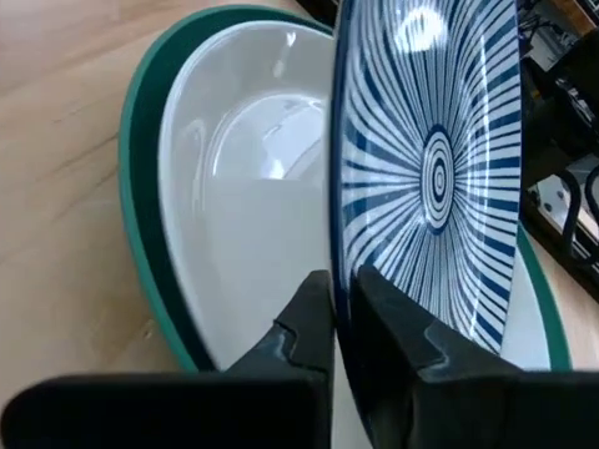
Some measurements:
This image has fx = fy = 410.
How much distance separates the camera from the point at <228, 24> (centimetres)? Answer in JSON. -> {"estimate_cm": 19.2}
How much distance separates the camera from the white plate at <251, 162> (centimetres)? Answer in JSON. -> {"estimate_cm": 20.2}
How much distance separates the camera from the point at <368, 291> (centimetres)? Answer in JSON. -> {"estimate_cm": 9.0}
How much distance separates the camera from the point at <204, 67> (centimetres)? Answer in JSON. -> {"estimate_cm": 17.1}
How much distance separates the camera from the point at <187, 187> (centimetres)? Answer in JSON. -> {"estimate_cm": 16.9}
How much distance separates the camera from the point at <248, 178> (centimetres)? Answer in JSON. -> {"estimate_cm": 19.8}
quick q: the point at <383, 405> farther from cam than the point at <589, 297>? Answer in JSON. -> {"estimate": false}
